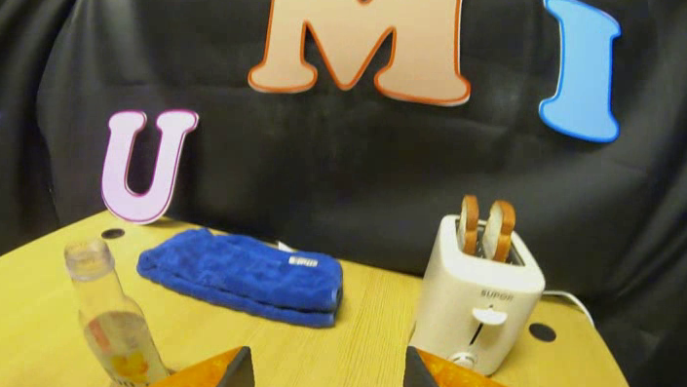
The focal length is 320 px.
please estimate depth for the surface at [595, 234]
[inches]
16.4 inches.
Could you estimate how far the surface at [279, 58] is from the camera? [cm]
48.6 centimeters.
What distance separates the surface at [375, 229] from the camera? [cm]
56.6 centimeters.
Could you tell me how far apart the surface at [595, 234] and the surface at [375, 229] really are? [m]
0.417 meters.
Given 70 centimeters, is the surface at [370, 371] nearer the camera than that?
Yes.
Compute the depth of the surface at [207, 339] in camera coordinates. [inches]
13.0 inches.
